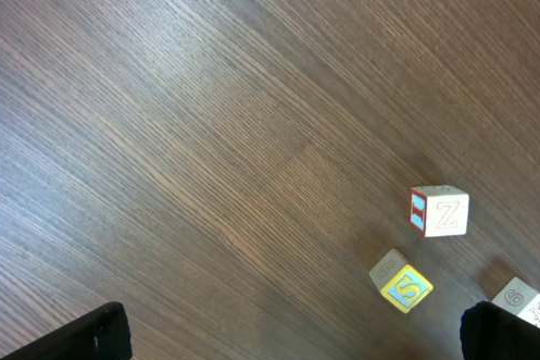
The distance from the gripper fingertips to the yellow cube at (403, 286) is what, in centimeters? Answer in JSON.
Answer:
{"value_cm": 17.8}
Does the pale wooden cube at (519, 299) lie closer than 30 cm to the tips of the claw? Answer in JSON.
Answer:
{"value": true}
